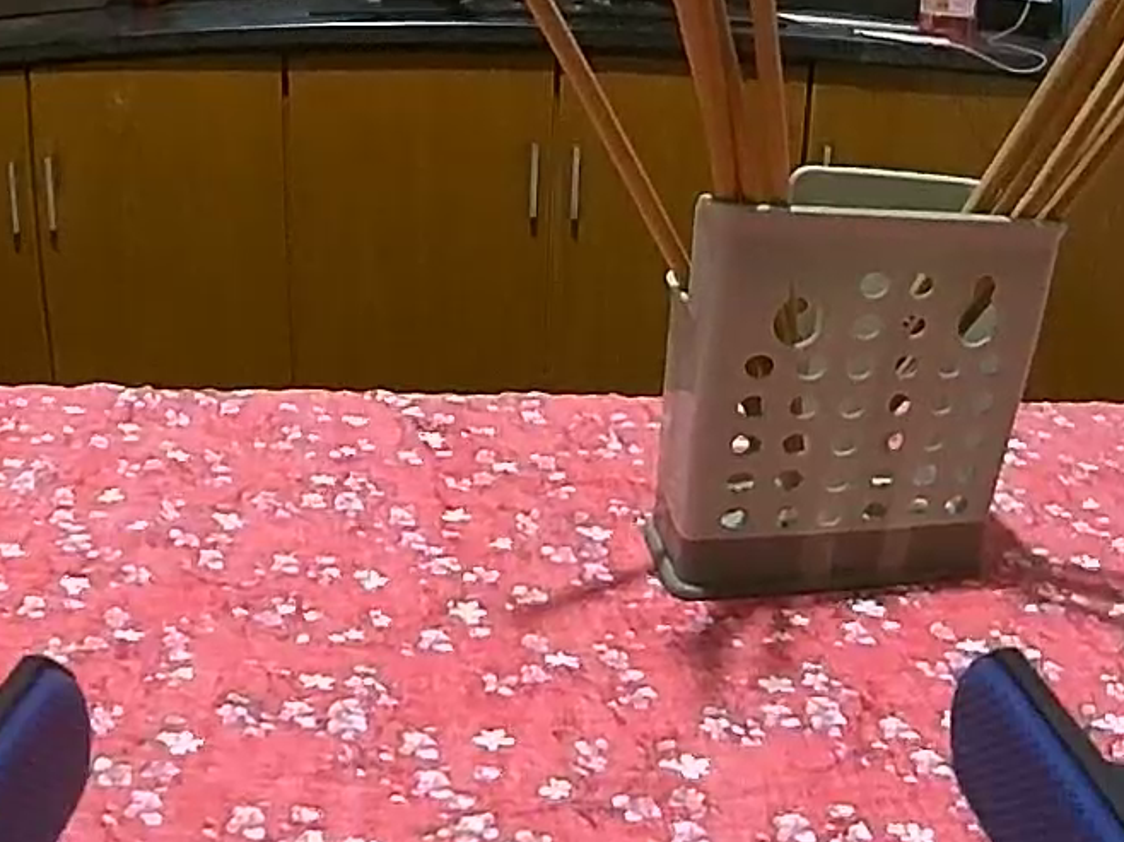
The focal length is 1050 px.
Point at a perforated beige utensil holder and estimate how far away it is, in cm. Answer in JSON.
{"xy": [854, 337], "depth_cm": 33.4}
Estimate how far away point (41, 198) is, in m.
1.40
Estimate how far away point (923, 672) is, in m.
0.32
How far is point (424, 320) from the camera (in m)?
1.54
